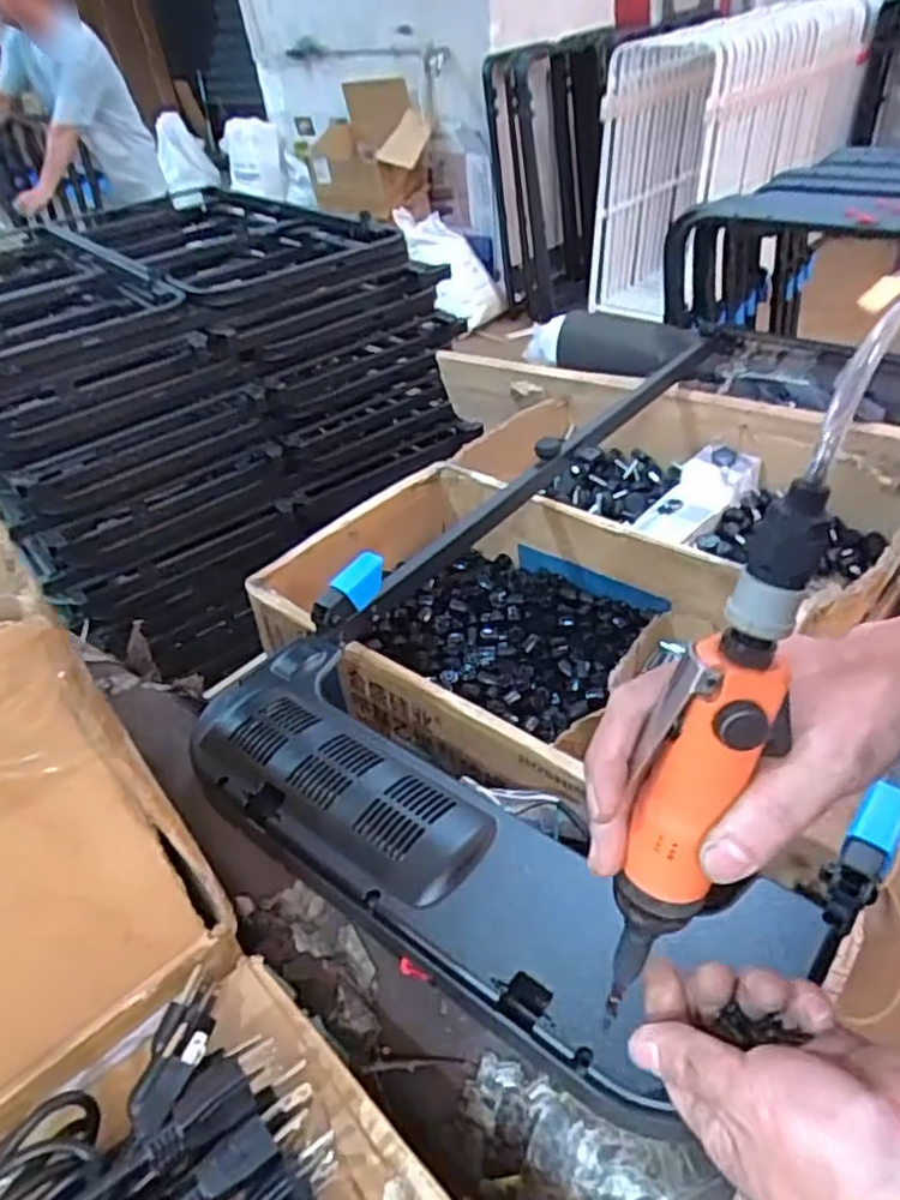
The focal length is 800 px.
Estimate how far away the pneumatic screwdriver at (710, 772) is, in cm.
32.7
